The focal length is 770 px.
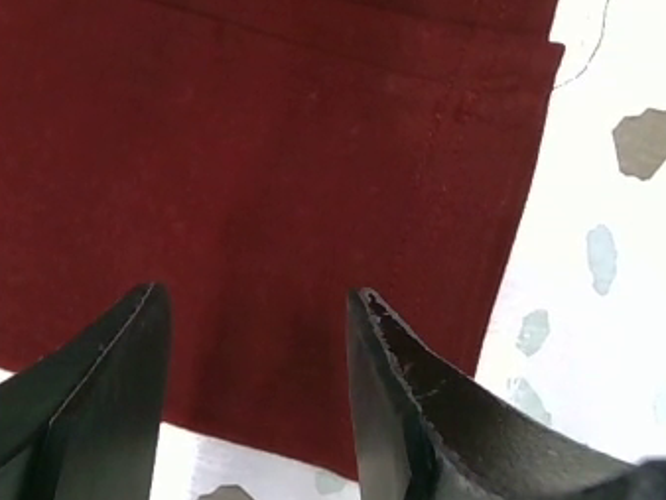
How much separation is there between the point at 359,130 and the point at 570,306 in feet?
0.216

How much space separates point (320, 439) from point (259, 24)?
0.336 ft

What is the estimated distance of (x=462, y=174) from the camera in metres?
0.184

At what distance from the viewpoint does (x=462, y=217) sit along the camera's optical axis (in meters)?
0.186

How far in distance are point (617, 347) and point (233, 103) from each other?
109 mm

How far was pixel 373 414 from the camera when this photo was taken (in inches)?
4.16

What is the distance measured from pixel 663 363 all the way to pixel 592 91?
0.067 meters

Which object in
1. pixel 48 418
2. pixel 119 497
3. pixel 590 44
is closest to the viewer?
pixel 48 418

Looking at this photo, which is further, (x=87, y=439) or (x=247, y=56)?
(x=247, y=56)

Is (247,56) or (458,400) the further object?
(247,56)

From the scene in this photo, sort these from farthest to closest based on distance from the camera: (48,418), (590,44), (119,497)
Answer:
(590,44) > (119,497) > (48,418)

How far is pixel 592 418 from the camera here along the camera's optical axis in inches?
7.53

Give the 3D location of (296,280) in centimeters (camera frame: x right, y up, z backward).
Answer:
(-0.9, -0.7, -18.8)

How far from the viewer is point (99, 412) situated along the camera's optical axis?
9.4 cm

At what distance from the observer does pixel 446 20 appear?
0.594 feet

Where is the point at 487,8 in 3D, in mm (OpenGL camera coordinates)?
(37, 58, -181)

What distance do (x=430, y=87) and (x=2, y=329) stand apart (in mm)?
122

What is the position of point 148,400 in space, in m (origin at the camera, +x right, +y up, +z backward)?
(-0.030, -0.024, -0.125)

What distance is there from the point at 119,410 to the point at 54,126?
10.5 centimetres

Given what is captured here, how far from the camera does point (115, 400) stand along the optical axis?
101 mm

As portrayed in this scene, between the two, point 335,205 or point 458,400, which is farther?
point 335,205

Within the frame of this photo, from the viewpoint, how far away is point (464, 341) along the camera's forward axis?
18.9cm

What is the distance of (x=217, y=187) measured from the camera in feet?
0.611
